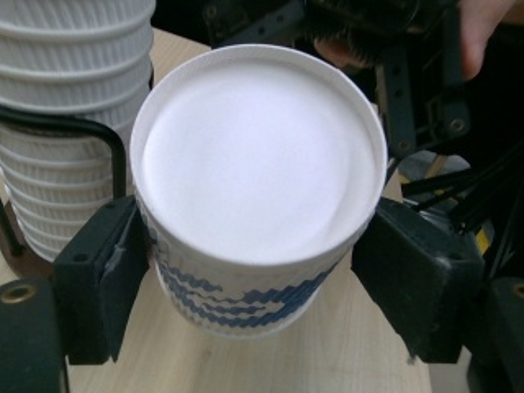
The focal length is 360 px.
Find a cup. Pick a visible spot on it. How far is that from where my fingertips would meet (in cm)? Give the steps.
Where the fingertips would meet: at (248, 217), depth ≈ 11.2 cm
Cup: at (257, 149), depth ≈ 7.9 cm
Forward = object depth − fingertip depth = 7.9 − 11.2 = -3.3 cm
Right of the fingertips ≈ -0.1 cm
Down from the fingertips ≈ -1.7 cm
Distance = √(forward² + right² + down²) = √((-3.3)² + (-0.1)² + (-1.7)²) = 3.7 cm
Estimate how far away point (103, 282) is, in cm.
7.1
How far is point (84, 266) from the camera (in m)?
0.069
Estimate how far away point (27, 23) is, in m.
0.111
